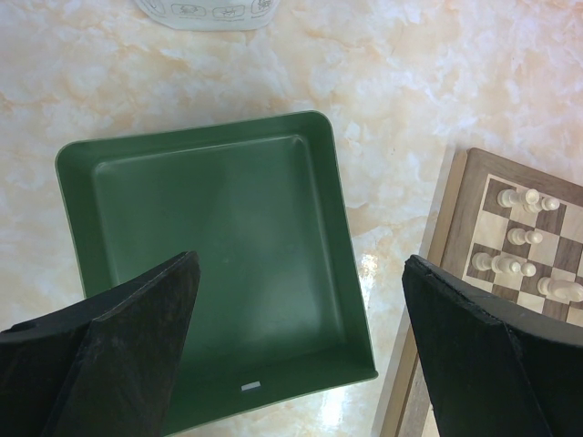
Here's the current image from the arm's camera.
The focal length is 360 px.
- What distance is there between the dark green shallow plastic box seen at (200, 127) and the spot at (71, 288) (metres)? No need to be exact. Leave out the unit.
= 0.16
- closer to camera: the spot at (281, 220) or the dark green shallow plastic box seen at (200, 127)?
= dark green shallow plastic box seen at (200, 127)
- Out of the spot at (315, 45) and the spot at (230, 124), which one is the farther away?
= spot at (315, 45)
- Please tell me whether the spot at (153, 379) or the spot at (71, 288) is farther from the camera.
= spot at (71, 288)
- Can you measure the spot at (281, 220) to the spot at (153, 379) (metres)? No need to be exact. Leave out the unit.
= 0.21
